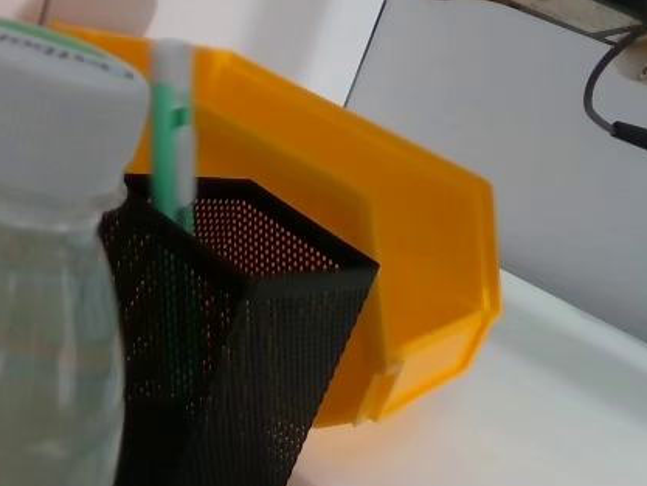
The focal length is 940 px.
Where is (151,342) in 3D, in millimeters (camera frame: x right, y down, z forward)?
(-55, 32, 306)

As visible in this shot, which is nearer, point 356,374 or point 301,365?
point 301,365

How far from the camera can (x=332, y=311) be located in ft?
1.064

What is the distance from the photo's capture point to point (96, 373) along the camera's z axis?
0.154 metres

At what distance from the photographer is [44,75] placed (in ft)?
0.423

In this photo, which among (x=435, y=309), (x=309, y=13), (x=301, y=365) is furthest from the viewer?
(x=309, y=13)

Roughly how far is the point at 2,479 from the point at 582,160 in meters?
0.724

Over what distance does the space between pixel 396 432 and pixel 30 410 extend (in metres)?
0.337

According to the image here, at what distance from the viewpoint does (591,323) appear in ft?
2.491

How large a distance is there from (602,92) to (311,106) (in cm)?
36.2

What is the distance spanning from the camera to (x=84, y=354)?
0.498ft

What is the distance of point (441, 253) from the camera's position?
0.497 meters

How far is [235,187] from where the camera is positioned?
14.45 inches

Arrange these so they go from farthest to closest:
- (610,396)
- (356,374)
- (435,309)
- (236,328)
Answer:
(610,396), (435,309), (356,374), (236,328)

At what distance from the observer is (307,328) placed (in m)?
0.318

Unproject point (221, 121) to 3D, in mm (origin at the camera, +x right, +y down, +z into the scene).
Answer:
(-43, -51, 401)

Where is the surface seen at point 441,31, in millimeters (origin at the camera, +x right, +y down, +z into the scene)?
(106, -189, 848)

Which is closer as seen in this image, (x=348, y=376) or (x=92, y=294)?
(x=92, y=294)

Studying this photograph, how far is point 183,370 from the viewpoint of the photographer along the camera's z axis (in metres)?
0.299

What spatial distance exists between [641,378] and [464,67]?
321 mm

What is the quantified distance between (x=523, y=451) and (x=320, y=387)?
19.5cm

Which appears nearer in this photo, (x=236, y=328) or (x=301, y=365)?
(x=236, y=328)

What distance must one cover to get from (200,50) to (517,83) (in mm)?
374
